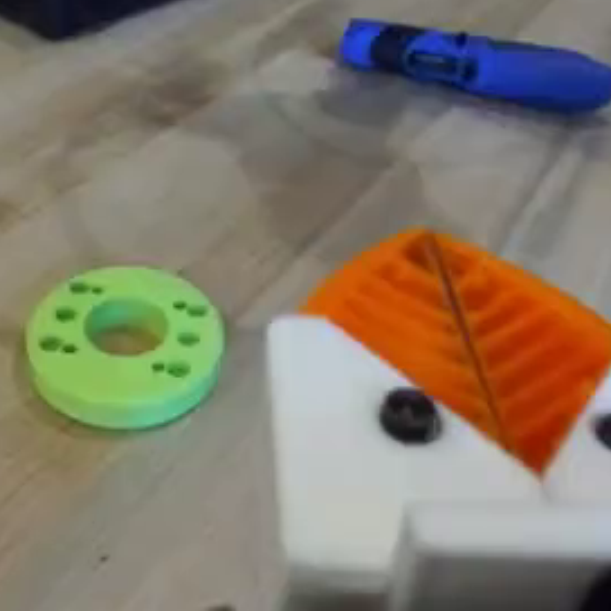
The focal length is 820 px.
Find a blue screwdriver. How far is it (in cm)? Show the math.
Location: (546, 79)
Edge pixels: (487, 96), (496, 40)
Size in pixels = √((496 − 487)² + (96 − 40)²) = 57 px
True size ≈ 4.1 cm
Distance = focal length × true size ÷ size in pixels = 820 × 4.1 ÷ 57 = 59.0 cm
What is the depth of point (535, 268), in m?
0.47
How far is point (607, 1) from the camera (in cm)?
83.9
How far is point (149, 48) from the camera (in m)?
0.65
